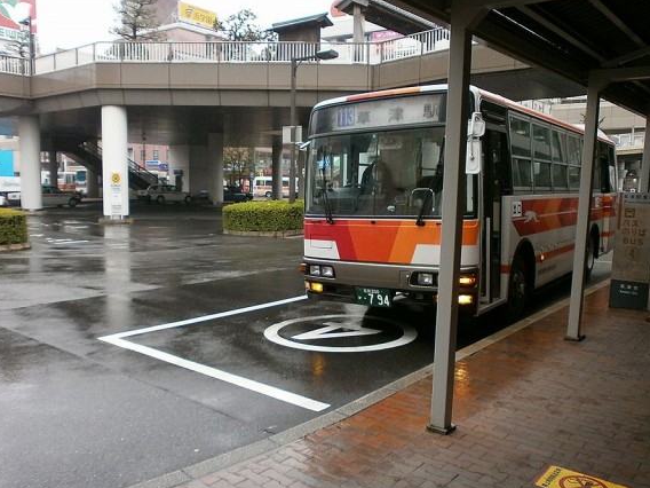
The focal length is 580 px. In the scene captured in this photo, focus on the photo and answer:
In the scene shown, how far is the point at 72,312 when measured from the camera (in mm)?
8939

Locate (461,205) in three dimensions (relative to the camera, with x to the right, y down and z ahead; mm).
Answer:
(1019, -285, 4294)

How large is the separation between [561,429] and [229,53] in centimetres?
2355

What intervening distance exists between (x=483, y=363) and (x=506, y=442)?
1.94 m

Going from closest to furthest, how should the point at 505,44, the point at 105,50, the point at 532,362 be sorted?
the point at 505,44 < the point at 532,362 < the point at 105,50

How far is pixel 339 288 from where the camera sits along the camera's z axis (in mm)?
7470

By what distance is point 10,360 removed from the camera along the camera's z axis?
21.3 feet

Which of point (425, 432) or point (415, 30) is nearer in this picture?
point (425, 432)

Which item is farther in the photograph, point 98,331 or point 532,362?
point 98,331

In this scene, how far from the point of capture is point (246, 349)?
697 cm

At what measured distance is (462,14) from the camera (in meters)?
4.21

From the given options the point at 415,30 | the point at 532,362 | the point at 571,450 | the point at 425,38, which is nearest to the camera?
the point at 571,450

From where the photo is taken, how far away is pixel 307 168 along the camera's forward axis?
7893mm

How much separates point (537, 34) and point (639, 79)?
2.28m

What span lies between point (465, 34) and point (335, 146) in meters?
3.49

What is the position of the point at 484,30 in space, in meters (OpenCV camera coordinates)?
(1.30, -1.74, 4.73)

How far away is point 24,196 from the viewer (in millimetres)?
32349

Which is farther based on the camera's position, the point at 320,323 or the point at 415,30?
the point at 415,30

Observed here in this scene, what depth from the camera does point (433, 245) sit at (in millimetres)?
6685

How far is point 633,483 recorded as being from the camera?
12.2 ft

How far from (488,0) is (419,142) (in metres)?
2.90

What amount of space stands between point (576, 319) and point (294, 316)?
3.94m

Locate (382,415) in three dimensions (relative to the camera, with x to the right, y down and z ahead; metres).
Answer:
(0.49, 1.44, 4.83)
